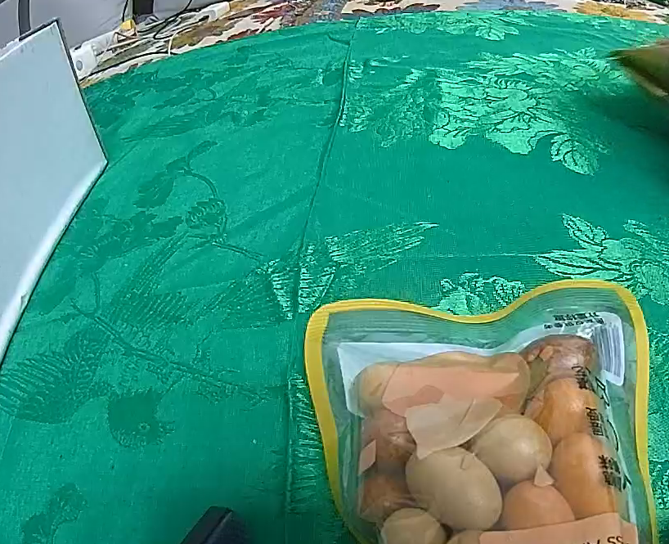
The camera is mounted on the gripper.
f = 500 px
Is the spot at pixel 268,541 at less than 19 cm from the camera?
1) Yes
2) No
1
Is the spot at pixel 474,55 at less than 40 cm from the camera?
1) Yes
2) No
1
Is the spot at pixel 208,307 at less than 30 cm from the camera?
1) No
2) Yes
2
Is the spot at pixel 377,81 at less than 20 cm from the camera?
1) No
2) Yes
1
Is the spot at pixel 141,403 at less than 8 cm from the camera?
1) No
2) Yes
1
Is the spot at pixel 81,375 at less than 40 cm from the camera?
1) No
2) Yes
2
